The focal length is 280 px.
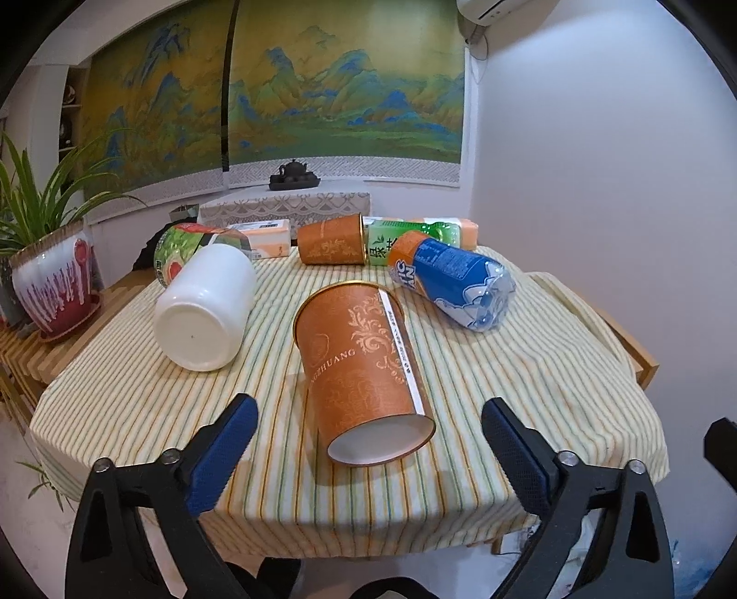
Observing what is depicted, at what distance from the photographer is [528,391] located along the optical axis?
183 millimetres

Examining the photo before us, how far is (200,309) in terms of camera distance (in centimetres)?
15.9

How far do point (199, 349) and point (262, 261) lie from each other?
0.807 feet

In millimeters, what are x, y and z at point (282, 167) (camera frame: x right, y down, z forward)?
(-412, -684, 1151)

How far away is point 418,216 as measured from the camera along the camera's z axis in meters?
1.76

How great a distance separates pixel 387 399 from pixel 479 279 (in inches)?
5.87

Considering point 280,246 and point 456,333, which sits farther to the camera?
point 280,246

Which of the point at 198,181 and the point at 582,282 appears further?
the point at 198,181

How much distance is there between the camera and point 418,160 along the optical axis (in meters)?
1.57

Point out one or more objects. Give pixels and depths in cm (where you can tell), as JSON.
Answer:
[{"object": "white plastic jar", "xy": [207, 309], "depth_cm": 16.1}, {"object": "blue label", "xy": [454, 281], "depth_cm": 23.4}, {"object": "red-and-white glazed pot", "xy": [51, 276]}, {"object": "white seam strip", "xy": [401, 352], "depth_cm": 13.6}, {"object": "round green tin", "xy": [188, 243], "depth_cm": 24.4}, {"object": "green-and-yellow striped tablecloth", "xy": [529, 368], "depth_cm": 20.3}]

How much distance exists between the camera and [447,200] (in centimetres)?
171.1

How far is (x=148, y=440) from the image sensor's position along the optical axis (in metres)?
0.13

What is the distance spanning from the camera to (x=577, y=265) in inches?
32.42

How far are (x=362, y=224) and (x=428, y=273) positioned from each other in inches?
5.05

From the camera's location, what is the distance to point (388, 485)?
12.7cm

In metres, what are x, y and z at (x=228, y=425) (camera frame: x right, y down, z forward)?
(-0.049, 0.039, 0.084)

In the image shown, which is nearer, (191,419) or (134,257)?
(191,419)

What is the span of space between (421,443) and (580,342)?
0.723ft
